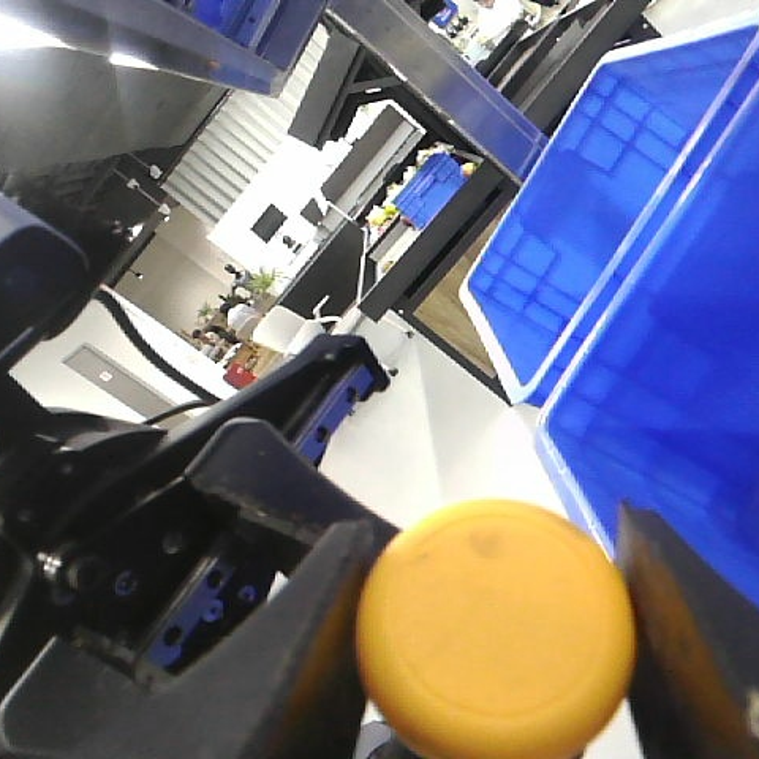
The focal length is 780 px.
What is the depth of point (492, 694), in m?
0.089
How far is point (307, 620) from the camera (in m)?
0.085
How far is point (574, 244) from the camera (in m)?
0.957
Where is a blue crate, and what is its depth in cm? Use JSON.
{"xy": [726, 402], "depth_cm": 52.6}
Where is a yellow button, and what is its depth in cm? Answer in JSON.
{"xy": [497, 644], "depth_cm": 9.3}
